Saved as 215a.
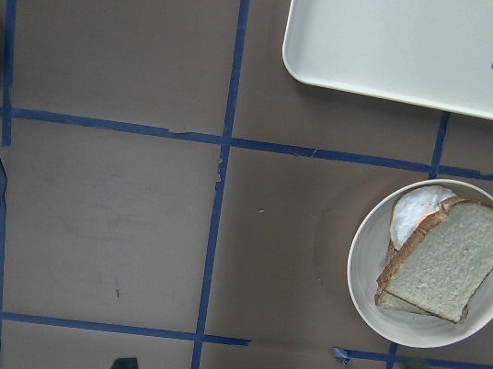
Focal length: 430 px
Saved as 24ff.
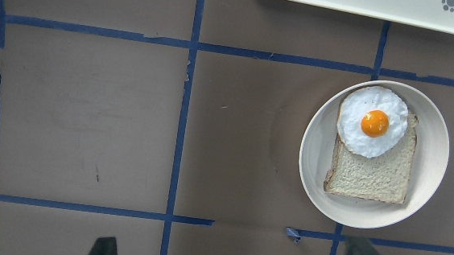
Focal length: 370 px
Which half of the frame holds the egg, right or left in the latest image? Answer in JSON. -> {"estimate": "right"}
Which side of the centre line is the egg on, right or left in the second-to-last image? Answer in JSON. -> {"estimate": "right"}
